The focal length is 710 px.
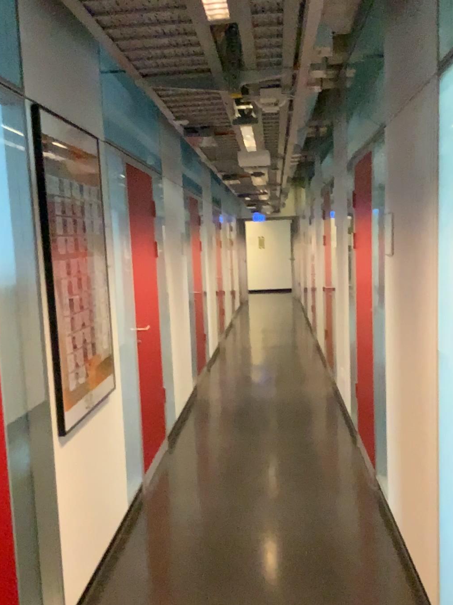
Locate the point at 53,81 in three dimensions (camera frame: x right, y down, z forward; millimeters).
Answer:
(-712, -906, 2981)

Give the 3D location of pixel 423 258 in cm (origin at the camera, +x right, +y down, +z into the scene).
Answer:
(82, -18, 297)

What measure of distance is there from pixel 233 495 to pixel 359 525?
2.85ft

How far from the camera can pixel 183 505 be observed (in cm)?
430

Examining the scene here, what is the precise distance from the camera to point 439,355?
2577 millimetres

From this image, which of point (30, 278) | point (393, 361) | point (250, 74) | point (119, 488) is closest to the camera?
point (30, 278)

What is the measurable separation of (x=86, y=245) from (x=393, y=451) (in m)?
1.85

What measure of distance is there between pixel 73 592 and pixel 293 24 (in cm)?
249

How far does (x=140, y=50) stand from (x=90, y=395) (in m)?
1.54

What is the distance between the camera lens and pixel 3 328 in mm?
2390

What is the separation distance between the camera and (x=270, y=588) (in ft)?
10.6

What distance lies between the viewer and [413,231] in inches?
123

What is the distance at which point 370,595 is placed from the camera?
10.3 feet

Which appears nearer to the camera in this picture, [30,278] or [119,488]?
[30,278]

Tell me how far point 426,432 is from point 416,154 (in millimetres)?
1166

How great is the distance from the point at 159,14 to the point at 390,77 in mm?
1350

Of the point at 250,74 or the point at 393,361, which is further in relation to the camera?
the point at 393,361

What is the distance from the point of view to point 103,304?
146 inches

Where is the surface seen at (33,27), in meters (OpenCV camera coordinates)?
(-0.74, -1.05, 2.79)

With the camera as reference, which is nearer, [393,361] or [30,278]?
[30,278]

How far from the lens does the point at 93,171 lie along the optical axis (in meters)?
3.56

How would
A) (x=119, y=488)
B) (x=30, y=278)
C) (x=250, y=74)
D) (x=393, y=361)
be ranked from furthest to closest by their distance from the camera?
(x=119, y=488), (x=393, y=361), (x=250, y=74), (x=30, y=278)

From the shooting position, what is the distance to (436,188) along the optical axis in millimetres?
2636
